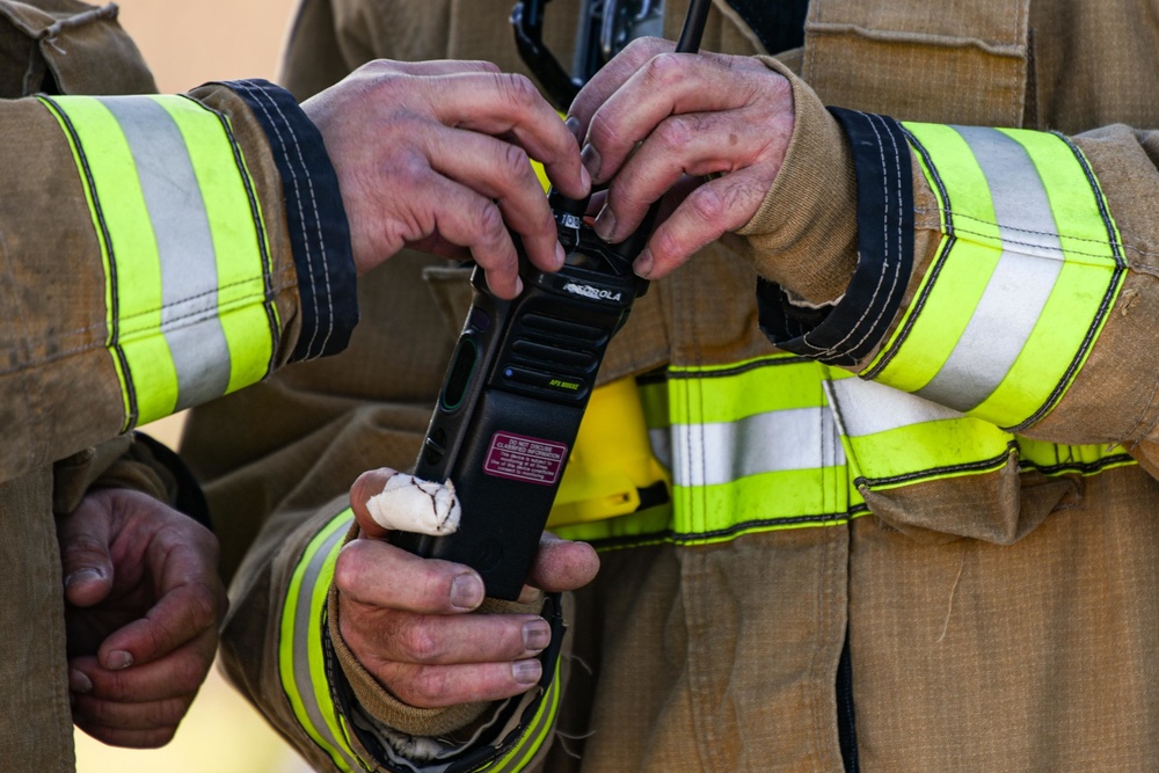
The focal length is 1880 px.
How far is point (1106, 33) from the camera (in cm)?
110.1
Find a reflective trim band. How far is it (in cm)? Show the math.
Position in the image: (173, 249)
Opposite edges: (138, 96), (210, 398)
Size in pixels = √((210 - 138)² + (398 - 96)²) = 310 px
True size ≈ 15.1 cm
Distance = focal length · true size / size in pixels = 1880 · 15.1 / 310 = 91.6 cm
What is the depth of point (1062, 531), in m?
1.09
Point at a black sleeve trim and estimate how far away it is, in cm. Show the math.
Position in the image: (308, 219)
Opposite edges: (278, 87), (339, 351)
Size in pixels = √((339 - 278)² + (351 - 87)²) = 271 px
True size ≈ 13.6 cm
Distance = focal length · true size / size in pixels = 1880 · 13.6 / 271 = 94.3 cm
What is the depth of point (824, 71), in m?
1.11
